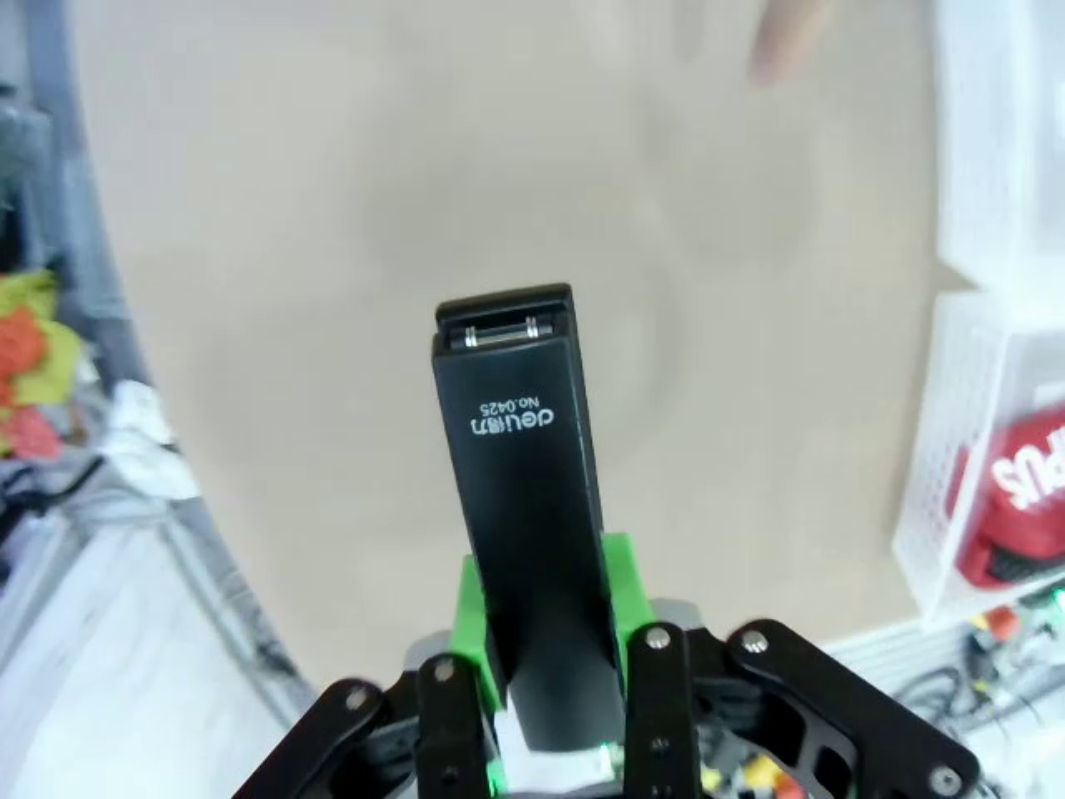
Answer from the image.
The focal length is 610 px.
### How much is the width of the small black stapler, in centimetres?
2.6

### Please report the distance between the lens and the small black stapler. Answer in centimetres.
11.6

